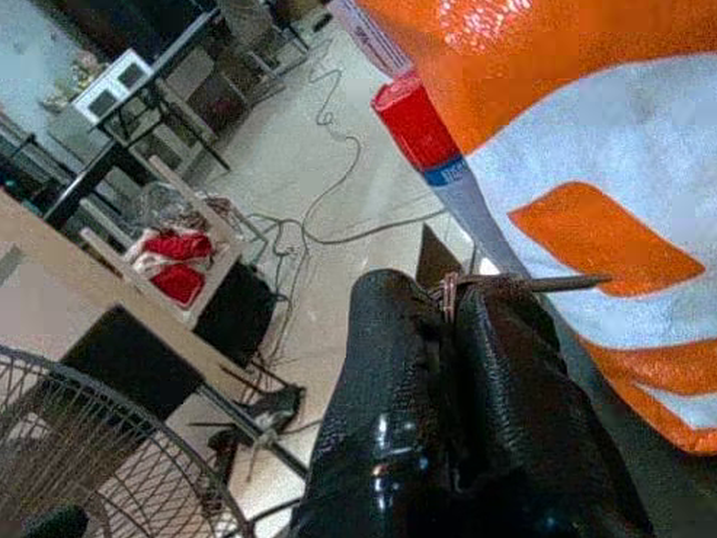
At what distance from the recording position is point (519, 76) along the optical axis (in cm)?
19.8

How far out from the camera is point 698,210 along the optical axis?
0.183 metres

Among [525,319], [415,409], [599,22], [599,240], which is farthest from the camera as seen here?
[599,240]

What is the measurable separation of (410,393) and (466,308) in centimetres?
2.6

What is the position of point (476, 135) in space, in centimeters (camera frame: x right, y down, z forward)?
(4.7, -5.3, 23.0)

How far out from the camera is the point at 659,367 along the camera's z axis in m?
0.252

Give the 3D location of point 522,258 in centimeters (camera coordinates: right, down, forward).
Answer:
(7.4, -0.5, 26.3)

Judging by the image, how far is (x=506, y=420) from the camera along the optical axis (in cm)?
6.4

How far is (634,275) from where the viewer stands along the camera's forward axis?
0.726 feet

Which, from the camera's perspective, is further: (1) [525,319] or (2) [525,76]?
(2) [525,76]

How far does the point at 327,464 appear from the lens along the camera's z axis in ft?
0.208

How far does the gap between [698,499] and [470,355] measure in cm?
28.6

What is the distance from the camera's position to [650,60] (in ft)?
0.548

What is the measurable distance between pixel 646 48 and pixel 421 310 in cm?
13.4

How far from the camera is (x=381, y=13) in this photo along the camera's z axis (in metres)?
0.236

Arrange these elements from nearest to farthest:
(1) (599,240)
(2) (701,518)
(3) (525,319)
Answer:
1. (3) (525,319)
2. (1) (599,240)
3. (2) (701,518)

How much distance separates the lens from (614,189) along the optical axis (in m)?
0.198

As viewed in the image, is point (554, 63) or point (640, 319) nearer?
point (554, 63)

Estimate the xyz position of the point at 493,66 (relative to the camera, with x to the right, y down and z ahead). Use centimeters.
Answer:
(4.8, -7.2, 20.3)

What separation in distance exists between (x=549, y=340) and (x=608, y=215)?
142mm

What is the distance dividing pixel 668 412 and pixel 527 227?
0.126 metres

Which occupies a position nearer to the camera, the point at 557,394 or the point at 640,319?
the point at 557,394

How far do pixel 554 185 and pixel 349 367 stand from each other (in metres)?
0.167
